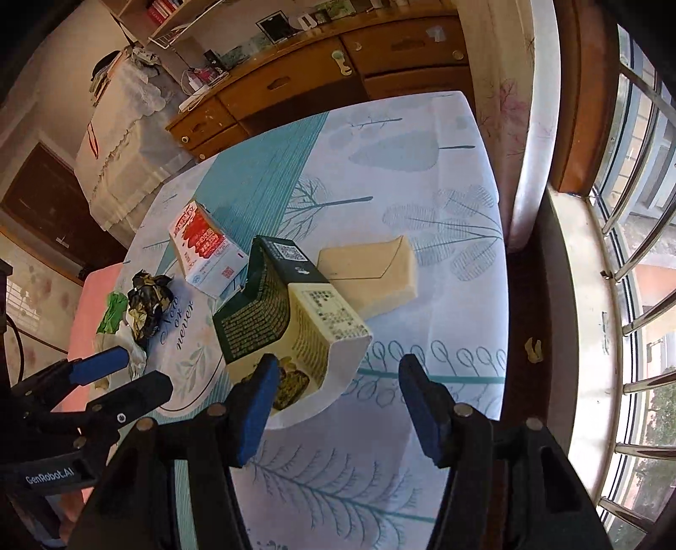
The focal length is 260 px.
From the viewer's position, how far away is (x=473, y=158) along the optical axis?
0.170 metres

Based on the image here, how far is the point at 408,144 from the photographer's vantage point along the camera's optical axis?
0.668ft

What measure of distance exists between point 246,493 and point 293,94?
36.52 inches

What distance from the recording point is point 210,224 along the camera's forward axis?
0.680ft

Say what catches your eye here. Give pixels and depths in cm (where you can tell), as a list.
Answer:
- cream folded envelope-like card (372, 271): 14.0 cm
- barred window (634, 254)

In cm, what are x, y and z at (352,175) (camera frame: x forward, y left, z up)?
(21.4, -1.2, 10.3)

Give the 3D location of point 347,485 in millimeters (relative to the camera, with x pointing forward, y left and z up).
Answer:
(120, -5, -113)

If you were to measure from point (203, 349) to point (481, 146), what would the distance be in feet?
0.995

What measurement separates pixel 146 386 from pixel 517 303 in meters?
0.864

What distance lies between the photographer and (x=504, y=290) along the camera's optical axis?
129mm

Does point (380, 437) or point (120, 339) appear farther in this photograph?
point (120, 339)

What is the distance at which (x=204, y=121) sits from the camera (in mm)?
744

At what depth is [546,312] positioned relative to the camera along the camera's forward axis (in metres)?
0.593

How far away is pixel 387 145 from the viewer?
0.213 m

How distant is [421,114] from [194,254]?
262 mm

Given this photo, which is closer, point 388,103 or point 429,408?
point 429,408

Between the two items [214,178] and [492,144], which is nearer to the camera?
[214,178]

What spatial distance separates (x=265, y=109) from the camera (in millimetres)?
704
